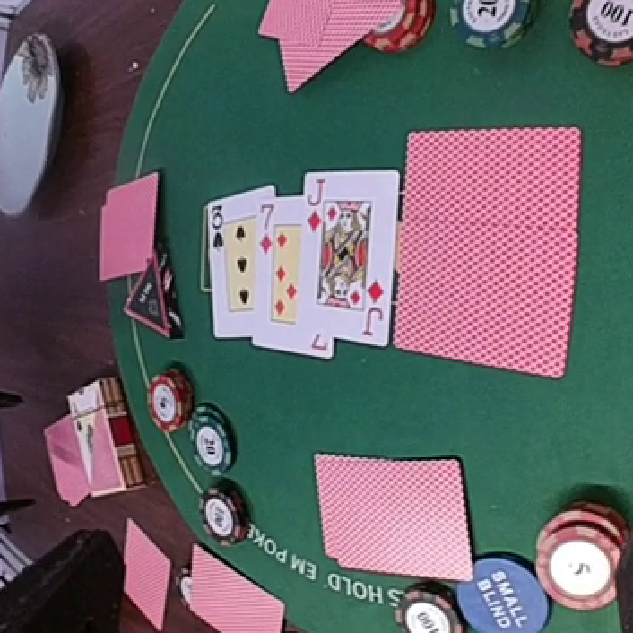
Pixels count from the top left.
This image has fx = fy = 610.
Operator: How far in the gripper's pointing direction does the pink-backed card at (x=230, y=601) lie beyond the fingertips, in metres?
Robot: 0.178 m ahead.
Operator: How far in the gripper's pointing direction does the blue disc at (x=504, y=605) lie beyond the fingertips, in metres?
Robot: 0.100 m ahead.
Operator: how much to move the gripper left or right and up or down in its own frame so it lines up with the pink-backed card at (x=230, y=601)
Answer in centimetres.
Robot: To line the gripper up with the pink-backed card at (x=230, y=601) in its own frame, it should move 9.3 cm to the left and 28.4 cm down.
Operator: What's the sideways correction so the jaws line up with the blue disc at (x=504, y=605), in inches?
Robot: Roughly 2.6 in to the right for the blue disc at (x=504, y=605).
